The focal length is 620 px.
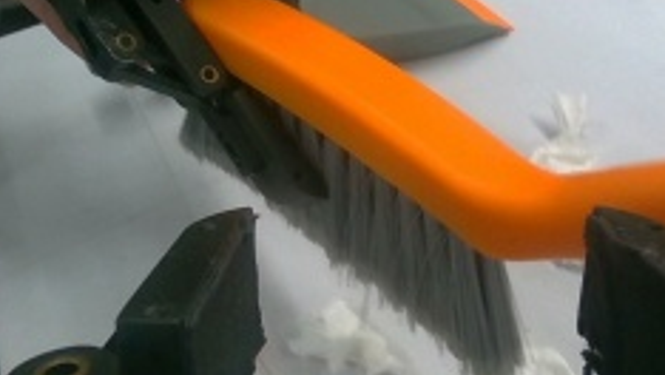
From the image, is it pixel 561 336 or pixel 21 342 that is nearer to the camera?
pixel 561 336

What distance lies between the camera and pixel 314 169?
184mm

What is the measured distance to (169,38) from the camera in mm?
167

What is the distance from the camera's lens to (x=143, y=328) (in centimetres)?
7.0

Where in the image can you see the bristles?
(404, 248)

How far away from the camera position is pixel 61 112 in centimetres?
42.2

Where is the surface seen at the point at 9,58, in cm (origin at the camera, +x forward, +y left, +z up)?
(47.7, 24.0, 9.6)

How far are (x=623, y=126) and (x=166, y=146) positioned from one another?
263 millimetres

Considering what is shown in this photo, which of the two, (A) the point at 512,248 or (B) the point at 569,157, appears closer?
(A) the point at 512,248

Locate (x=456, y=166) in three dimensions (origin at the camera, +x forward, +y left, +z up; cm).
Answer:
(13.9, -2.8, 0.5)

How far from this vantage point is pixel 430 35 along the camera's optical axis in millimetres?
412

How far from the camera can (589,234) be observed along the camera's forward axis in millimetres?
95

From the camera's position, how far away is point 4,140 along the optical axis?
16.15 inches

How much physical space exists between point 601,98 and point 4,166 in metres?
0.360

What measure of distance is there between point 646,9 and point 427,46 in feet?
0.469

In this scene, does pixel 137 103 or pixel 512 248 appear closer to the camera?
pixel 512 248

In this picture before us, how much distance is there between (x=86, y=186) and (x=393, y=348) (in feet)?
0.695

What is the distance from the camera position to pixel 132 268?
12.46 inches
